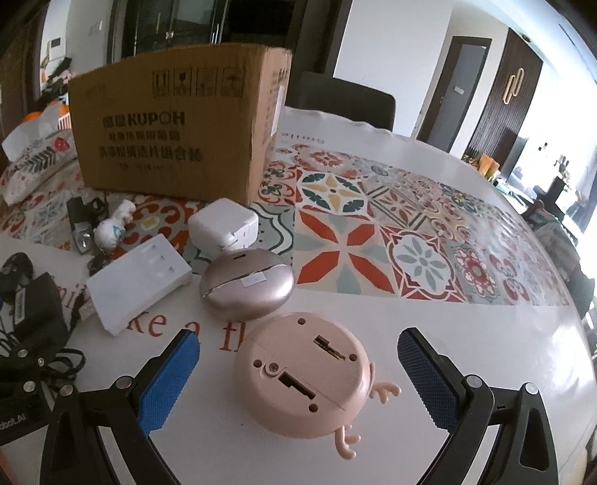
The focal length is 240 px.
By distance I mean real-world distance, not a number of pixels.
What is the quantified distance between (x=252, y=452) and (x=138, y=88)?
267mm

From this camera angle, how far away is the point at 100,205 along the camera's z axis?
0.18 meters

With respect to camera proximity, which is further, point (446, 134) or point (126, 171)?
point (446, 134)

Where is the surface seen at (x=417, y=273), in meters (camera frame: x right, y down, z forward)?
(0.115, 0.028, 0.210)

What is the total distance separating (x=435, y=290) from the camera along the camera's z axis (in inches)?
7.82

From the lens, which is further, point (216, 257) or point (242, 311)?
point (216, 257)

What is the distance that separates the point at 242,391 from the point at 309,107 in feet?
2.75

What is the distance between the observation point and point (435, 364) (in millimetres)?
70

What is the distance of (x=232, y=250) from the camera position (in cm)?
16.7

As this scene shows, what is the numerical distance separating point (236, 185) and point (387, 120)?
0.75m

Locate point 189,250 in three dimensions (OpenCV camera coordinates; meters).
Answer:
(-0.088, 0.005, 0.182)

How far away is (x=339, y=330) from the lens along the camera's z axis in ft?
0.39

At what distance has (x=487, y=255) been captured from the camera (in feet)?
0.87

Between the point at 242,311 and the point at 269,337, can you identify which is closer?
the point at 269,337

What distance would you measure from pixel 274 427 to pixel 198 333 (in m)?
0.08

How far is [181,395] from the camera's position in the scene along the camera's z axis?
0.10 m

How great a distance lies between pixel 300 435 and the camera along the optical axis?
83 millimetres

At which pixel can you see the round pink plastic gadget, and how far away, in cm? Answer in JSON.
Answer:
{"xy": [304, 373], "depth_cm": 9.8}
